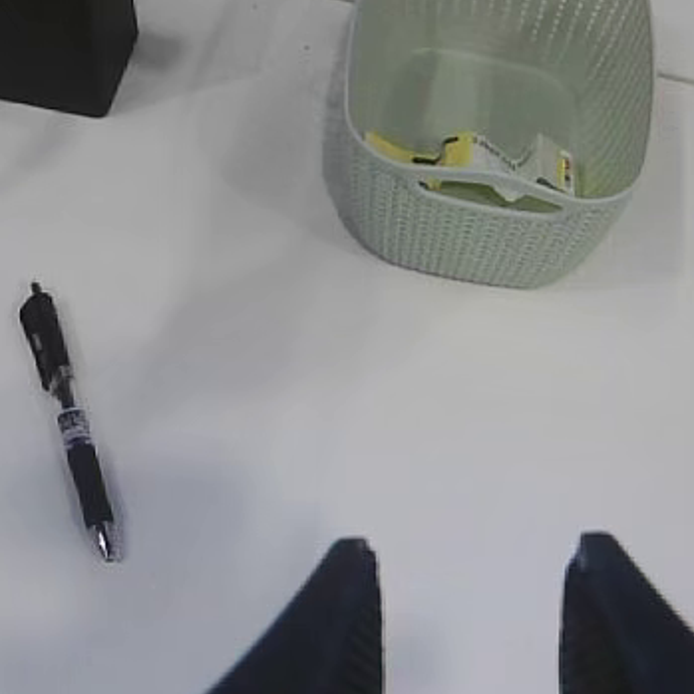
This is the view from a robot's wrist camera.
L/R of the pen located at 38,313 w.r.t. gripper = left
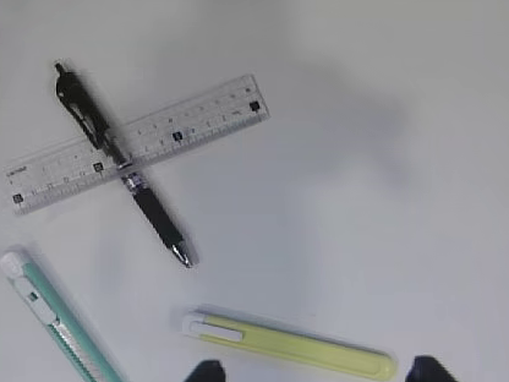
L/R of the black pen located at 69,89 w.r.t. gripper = left
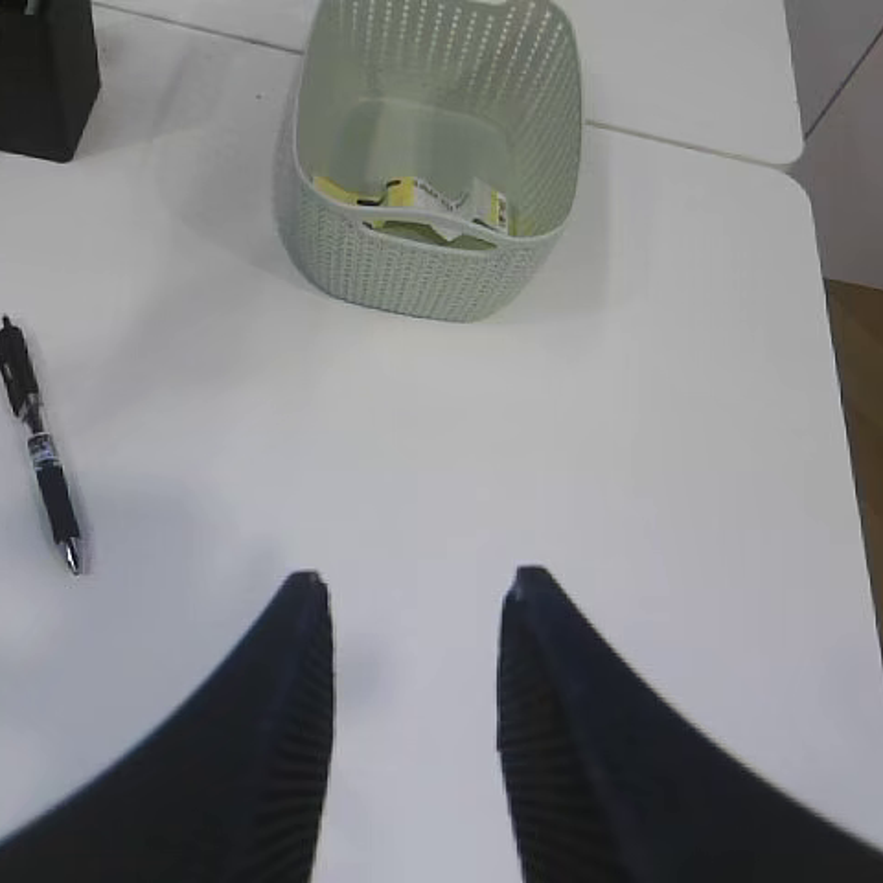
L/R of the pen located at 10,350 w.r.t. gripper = left
